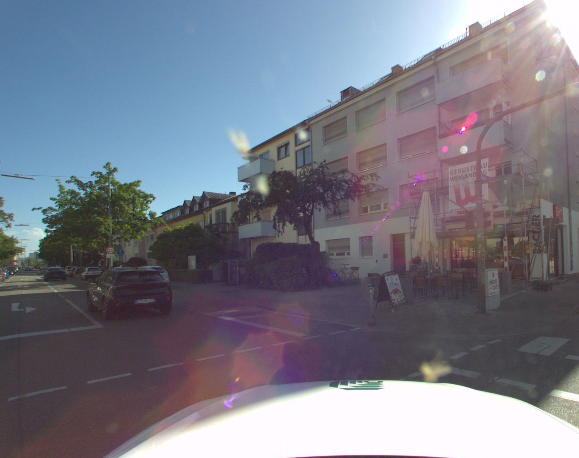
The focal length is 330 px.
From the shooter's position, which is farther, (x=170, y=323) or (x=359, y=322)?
(x=170, y=323)

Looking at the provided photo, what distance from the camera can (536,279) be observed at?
11540 mm

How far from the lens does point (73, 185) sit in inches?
1318

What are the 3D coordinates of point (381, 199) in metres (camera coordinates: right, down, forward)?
(5.98, -1.90, 20.51)

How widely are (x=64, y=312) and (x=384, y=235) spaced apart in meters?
15.5

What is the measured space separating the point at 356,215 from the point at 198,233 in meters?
16.3

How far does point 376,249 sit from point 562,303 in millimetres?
11971

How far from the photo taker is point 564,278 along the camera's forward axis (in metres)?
14.1

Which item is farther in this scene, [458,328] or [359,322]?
[359,322]

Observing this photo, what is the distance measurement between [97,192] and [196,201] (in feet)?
45.2

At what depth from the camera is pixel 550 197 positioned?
1336cm

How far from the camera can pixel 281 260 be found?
16273 mm

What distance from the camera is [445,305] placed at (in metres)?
9.47

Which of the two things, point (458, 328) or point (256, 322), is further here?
point (256, 322)

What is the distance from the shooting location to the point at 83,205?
3333 centimetres

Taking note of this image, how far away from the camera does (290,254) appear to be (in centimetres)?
1958

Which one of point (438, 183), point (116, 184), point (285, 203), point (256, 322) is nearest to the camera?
point (256, 322)

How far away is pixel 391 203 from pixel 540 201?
27.0ft

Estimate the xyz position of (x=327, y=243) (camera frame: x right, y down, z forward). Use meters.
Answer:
(3.04, 1.11, 24.65)

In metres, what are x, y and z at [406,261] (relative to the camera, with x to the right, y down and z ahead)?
(7.04, 1.86, 18.72)

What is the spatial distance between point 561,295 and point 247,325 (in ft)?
36.4

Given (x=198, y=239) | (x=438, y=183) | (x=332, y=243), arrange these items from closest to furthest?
(x=438, y=183), (x=332, y=243), (x=198, y=239)

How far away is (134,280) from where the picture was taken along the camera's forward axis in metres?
10.5
